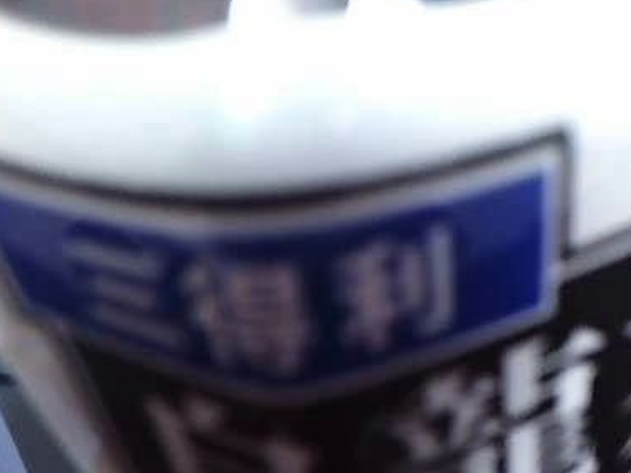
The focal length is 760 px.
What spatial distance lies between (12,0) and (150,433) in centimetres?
3.1

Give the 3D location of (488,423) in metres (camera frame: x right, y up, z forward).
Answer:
(0.011, -0.012, 0.047)

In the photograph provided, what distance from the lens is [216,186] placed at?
4.4cm

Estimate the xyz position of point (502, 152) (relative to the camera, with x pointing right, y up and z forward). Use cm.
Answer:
(1.1, 0.5, 4.5)

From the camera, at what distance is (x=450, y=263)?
4.4 centimetres

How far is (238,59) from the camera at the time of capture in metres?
0.045

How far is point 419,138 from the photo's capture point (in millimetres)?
44

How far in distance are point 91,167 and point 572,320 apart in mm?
31

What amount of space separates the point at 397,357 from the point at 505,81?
18 mm

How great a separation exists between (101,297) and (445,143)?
0.075 feet

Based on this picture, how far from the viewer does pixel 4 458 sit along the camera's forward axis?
6.40 inches

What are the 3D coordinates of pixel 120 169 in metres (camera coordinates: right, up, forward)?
(-0.011, 0.004, 0.046)

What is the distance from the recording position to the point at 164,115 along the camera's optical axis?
4.5 centimetres

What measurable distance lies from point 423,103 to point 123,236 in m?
0.019

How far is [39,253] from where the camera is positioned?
0.162 feet

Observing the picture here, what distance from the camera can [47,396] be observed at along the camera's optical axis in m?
0.055

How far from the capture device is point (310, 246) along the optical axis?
0.043 m

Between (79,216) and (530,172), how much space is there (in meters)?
0.027
